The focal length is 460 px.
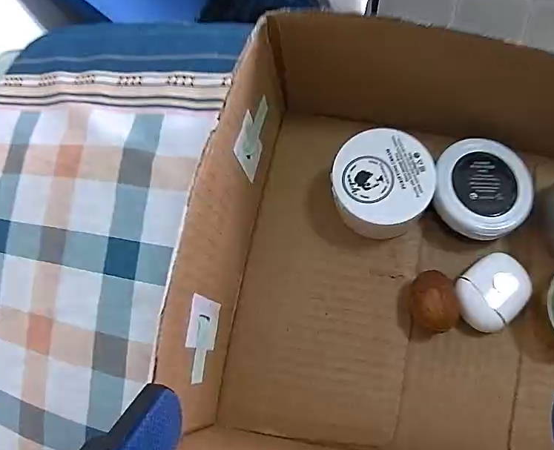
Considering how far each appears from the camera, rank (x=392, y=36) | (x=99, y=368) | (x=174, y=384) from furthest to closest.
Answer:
1. (x=99, y=368)
2. (x=392, y=36)
3. (x=174, y=384)

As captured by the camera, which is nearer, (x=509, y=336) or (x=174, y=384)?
(x=174, y=384)

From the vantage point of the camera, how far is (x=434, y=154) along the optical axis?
1.071 ft

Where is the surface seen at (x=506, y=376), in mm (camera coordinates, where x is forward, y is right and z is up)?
(271, 155, -104)

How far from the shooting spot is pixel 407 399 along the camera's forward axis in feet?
0.913

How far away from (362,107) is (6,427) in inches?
15.65

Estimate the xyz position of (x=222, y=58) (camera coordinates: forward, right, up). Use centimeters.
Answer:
(38.9, -5.2, 14.7)

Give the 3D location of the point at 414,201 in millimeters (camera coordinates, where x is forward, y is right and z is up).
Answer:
(278, 86, 15)

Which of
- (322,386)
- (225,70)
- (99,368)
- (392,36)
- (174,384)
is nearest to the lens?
(174,384)

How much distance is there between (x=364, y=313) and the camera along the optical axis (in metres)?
0.301

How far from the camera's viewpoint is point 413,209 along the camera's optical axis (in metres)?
0.277

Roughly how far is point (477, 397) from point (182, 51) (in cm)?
38.0

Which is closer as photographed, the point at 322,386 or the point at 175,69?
the point at 322,386

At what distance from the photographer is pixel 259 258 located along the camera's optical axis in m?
0.323

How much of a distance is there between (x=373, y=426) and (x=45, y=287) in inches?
11.08

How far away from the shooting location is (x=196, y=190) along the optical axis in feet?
0.760

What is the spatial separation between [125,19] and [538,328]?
2.123 feet

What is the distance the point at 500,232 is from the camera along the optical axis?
27.8 centimetres

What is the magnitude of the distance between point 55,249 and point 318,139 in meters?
0.237

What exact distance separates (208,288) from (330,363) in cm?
9.9

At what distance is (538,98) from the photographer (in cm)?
26.3

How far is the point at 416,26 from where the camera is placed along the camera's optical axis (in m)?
0.241

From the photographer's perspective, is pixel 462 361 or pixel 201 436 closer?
pixel 201 436
